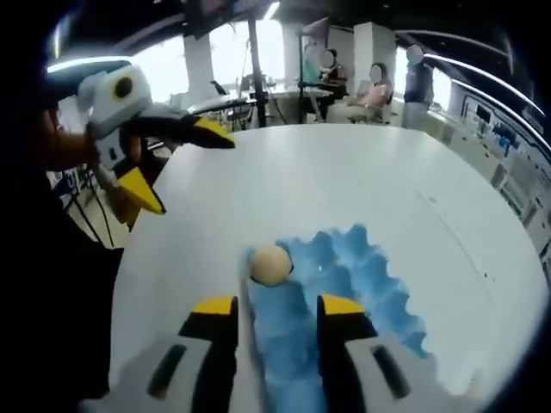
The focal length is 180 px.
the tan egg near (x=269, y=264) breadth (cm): 4.1
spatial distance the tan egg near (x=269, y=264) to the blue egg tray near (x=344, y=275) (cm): 7.2
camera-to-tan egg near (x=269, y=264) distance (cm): 15.3
